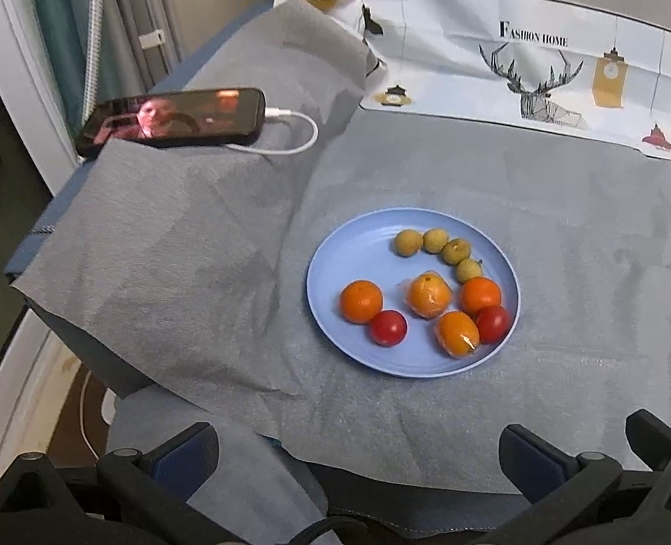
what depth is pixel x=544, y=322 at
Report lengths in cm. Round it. about 38 cm
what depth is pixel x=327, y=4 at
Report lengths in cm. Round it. about 53 cm
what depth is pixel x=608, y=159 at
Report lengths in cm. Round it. about 54 cm
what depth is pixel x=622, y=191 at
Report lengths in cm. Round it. about 50 cm
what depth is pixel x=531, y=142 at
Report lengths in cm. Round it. about 57 cm
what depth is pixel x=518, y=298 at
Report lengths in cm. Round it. about 37 cm
